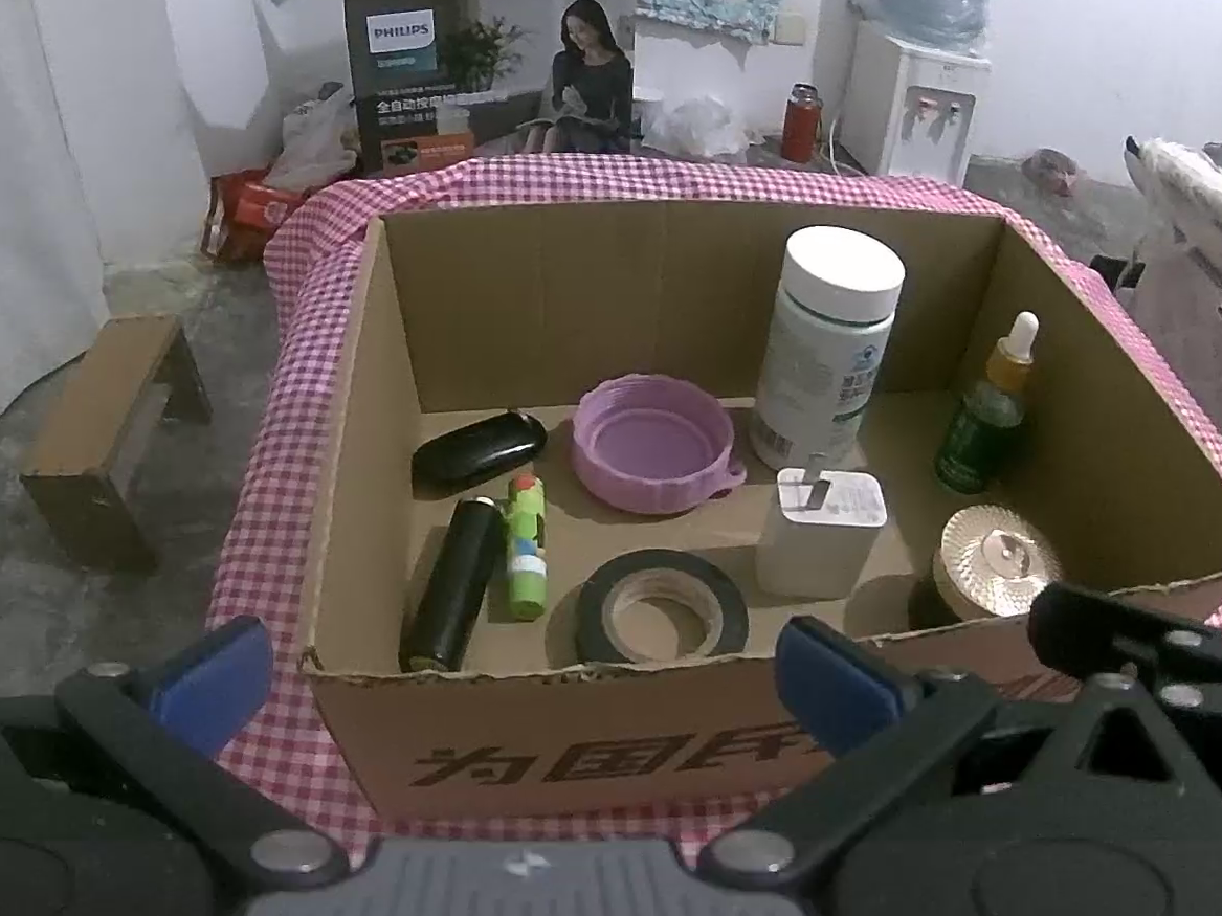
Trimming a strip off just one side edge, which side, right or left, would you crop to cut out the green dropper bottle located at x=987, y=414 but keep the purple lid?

right

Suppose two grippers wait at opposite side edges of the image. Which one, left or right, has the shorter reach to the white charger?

right

